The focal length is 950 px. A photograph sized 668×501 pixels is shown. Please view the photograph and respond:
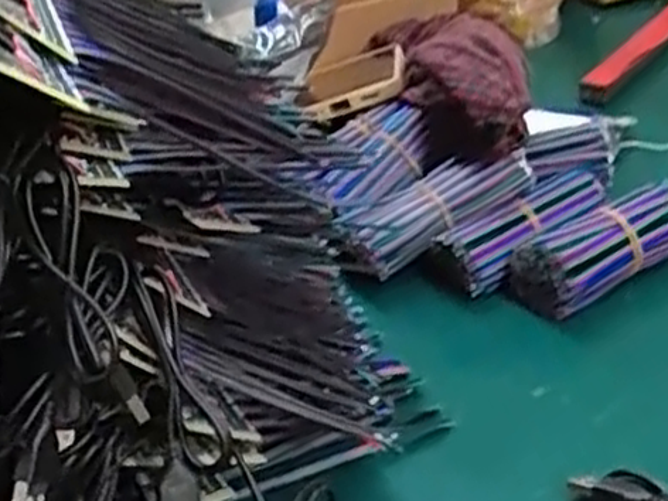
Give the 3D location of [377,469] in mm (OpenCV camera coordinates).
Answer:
(18, 93, 406)

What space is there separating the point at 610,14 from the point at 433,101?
365 millimetres

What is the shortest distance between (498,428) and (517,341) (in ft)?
0.217

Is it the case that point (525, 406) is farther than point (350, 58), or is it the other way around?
point (350, 58)

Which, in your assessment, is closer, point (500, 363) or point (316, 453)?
point (316, 453)

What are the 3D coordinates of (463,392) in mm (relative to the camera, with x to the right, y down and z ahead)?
(61, 66, 444)

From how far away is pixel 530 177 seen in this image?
1.724 feet

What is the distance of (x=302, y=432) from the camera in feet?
1.367

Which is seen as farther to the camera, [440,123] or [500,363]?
[440,123]

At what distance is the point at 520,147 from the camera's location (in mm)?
526

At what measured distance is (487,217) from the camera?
0.513 m

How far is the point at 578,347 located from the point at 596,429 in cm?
6.3

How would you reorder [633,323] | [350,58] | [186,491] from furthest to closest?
[350,58] > [633,323] > [186,491]

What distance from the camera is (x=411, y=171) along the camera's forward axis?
1.764ft

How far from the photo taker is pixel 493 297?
50.4 centimetres

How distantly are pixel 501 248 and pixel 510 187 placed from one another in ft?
0.127

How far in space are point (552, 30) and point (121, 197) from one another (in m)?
0.544

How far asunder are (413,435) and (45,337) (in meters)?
0.172

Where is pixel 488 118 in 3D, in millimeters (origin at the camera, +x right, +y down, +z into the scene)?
(81, -69, 497)

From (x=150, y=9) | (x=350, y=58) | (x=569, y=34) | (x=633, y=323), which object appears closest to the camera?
(x=150, y=9)

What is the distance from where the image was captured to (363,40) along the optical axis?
0.741m

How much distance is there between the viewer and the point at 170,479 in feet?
1.108

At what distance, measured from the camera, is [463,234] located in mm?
506
